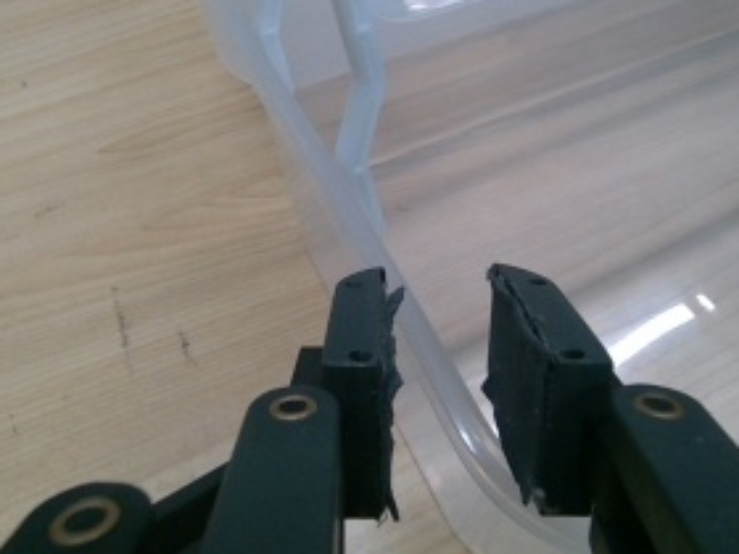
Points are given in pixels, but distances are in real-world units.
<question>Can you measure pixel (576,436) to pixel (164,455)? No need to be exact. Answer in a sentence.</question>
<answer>The distance from pixel (576,436) to pixel (164,455) is 6 inches.</answer>
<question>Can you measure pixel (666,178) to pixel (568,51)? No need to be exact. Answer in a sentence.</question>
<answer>The distance from pixel (666,178) to pixel (568,51) is 4 inches.</answer>
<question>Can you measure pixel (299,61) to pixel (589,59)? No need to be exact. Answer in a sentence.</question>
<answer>The distance from pixel (299,61) to pixel (589,59) is 6 inches.</answer>
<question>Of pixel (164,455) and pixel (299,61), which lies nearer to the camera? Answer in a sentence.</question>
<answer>Looking at pixel (164,455) and pixel (299,61), what sits nearer the lens is pixel (164,455).</answer>
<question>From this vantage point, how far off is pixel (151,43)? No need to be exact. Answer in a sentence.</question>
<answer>Pixel (151,43) lies at roughly 12 inches from the camera.</answer>
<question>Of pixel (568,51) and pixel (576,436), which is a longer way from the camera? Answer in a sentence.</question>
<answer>Of the two, pixel (568,51) and pixel (576,436), the farther is pixel (568,51).</answer>
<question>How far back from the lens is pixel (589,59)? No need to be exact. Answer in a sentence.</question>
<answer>Pixel (589,59) lies at roughly 12 inches from the camera.</answer>
